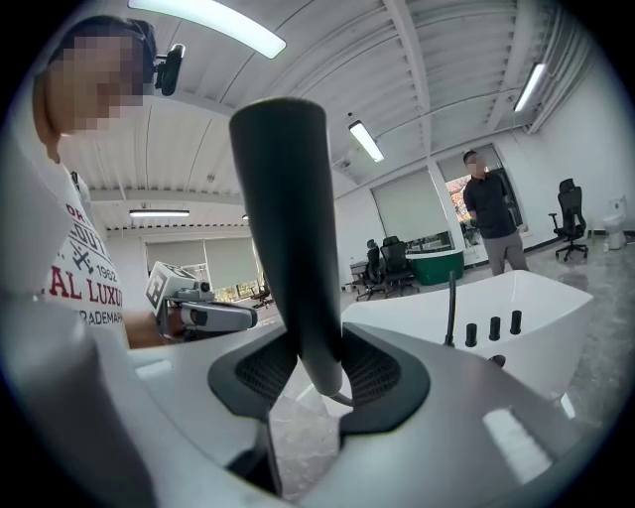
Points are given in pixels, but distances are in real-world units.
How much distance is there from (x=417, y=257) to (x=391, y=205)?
5.007 feet

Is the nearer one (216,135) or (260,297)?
(216,135)

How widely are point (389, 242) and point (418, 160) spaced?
7.170 feet

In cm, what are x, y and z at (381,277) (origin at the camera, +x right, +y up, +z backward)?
(115.6, -53.4, -269.8)

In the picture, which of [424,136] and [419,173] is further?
[419,173]

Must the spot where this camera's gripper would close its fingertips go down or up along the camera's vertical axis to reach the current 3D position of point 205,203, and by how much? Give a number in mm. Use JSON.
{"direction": "up", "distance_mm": 966}

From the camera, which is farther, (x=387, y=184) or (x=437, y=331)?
(x=387, y=184)

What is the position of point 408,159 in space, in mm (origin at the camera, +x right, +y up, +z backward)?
(2044, 2116, -2875)

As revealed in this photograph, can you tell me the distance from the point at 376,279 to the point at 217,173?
11.144 ft

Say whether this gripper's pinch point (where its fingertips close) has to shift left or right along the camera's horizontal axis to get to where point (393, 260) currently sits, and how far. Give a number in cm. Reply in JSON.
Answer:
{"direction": "right", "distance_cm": 146.2}

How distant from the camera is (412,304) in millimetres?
1034

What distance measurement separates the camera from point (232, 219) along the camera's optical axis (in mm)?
4079

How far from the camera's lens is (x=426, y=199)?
2.976 metres

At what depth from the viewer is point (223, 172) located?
208.3cm

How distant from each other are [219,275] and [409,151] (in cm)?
610.4

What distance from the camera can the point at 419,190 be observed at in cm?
303.7

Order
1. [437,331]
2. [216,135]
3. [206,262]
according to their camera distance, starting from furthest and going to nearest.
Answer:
[206,262], [216,135], [437,331]

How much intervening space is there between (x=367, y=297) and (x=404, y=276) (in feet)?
3.012

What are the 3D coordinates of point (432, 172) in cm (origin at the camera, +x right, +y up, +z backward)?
(256.9, 179.0, -273.5)

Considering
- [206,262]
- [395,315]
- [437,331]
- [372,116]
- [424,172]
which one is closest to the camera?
[437,331]

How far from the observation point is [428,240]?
314.1 cm

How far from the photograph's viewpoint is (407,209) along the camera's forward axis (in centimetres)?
326.1

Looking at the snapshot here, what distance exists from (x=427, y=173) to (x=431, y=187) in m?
0.356

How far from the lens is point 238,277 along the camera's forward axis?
177.50 inches

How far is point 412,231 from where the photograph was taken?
3264mm

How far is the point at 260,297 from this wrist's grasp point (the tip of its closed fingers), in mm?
5017

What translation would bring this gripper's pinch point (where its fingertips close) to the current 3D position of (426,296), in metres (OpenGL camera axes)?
(0.850, -0.323, -0.912)
